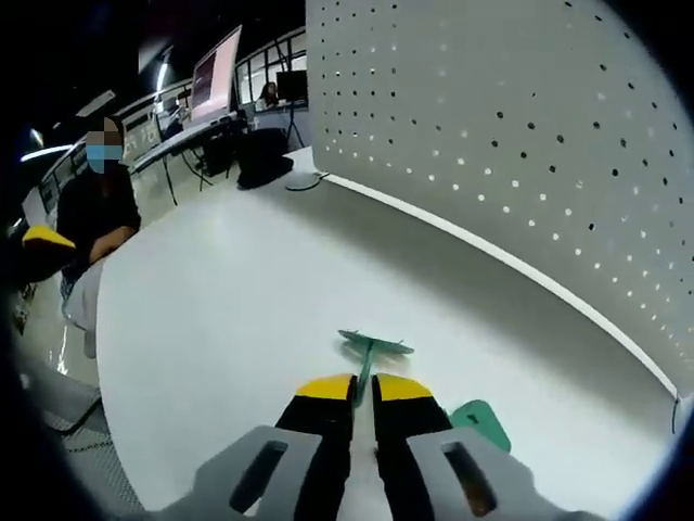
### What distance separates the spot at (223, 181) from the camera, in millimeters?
354 millimeters

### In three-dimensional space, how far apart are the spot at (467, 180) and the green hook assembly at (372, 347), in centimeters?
16.1 centimeters

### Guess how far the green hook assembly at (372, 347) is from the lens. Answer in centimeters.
12.7 centimeters

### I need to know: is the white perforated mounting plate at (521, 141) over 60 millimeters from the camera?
yep

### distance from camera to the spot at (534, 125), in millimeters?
108 millimeters

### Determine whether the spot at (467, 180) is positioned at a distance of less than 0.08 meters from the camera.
nope

